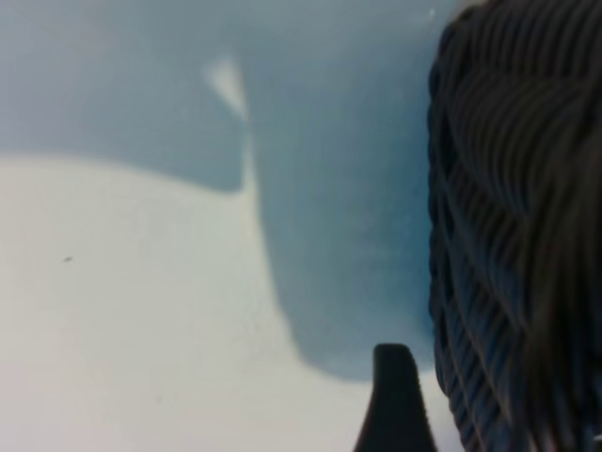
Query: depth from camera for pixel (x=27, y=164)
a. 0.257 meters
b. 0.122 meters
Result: b
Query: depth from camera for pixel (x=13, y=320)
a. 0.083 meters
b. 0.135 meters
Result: b
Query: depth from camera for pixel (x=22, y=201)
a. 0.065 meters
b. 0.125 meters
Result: b
